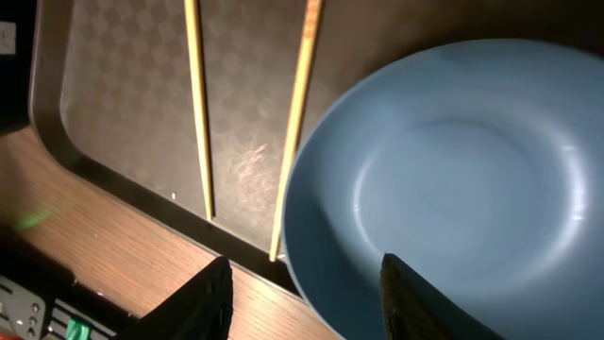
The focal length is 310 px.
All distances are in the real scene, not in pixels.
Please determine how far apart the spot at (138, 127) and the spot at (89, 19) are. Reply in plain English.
About 8 cm apart.
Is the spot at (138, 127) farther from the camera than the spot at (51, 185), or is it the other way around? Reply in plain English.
The more distant is the spot at (51, 185).
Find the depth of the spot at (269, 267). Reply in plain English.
25 cm from the camera.
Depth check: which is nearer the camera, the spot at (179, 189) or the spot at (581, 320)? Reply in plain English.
The spot at (581, 320), by the look of it.
